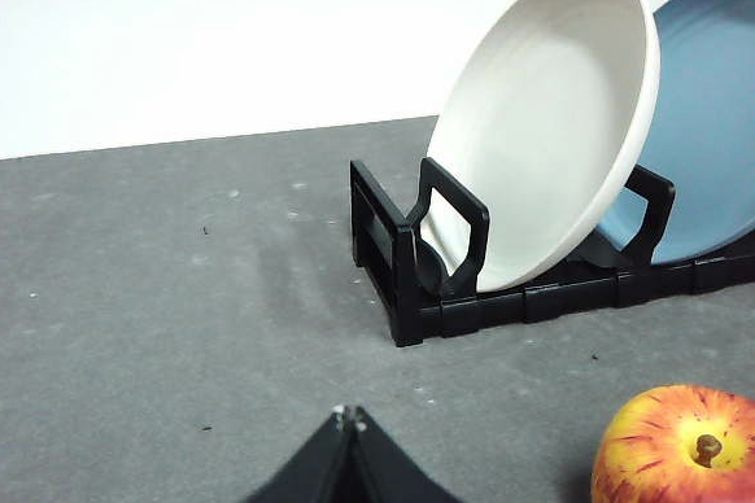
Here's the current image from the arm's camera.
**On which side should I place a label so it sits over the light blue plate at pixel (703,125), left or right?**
right

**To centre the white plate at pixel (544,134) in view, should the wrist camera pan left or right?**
right

